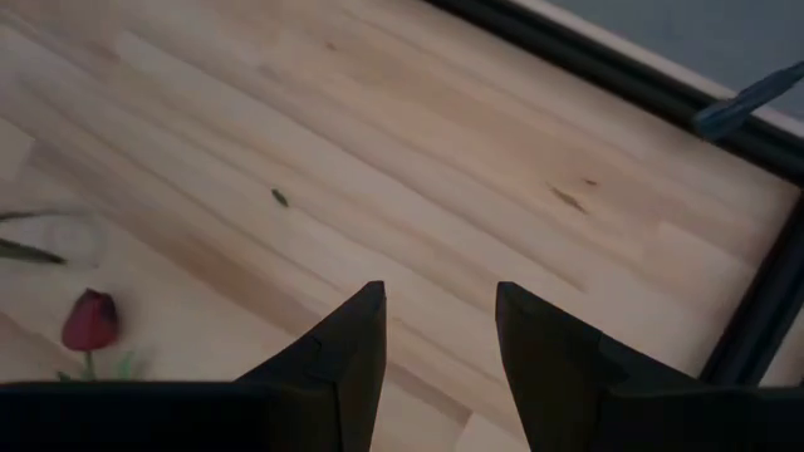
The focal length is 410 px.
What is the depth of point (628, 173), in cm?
28.9
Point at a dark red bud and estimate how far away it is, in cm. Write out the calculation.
Location: (87, 319)
Edge pixels: (80, 350), (108, 295)
Size in the image = √((108 - 80)² + (350 - 295)²) = 62 px
Real size ≈ 4.2 cm
Distance = focal length · real size / size in the image = 410 · 4.2 / 62 = 27.8 cm
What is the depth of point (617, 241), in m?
0.286
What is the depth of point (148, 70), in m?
0.334
